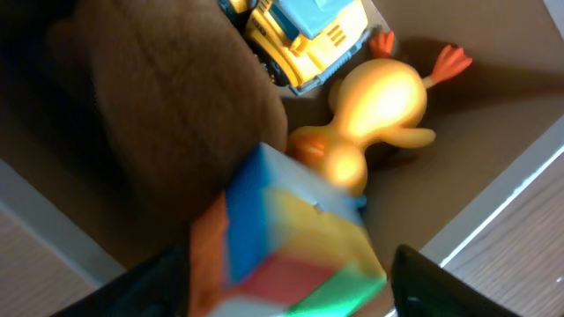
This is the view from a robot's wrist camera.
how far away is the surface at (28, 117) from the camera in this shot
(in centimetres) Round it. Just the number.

11

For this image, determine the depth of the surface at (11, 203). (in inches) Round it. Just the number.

3

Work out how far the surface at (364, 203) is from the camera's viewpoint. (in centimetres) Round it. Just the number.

15

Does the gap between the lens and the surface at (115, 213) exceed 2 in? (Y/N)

Y.

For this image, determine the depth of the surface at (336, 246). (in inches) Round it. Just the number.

3

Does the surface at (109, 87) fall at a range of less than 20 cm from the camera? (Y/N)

Y.

